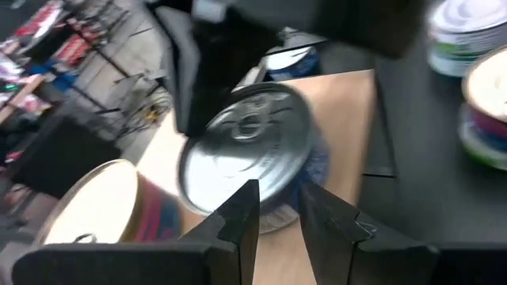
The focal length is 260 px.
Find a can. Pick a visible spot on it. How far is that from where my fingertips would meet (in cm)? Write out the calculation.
Where the fingertips would meet: pixel (279, 189), depth ~ 11.0 cm
Can: pixel (115, 209), depth ~ 14.9 cm
Forward = object depth - fingertip depth = 14.9 - 11.0 = 3.9 cm
Right of the fingertips ~ -9.2 cm
Down from the fingertips ~ 1.9 cm
Straight-line distance = sqrt(forward**2 + right**2 + down**2) = sqrt(3.9**2 + (-9.2)**2 + 1.9**2) = 10.2 cm
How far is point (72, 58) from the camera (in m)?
3.170
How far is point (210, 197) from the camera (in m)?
0.131
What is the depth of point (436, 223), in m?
0.227
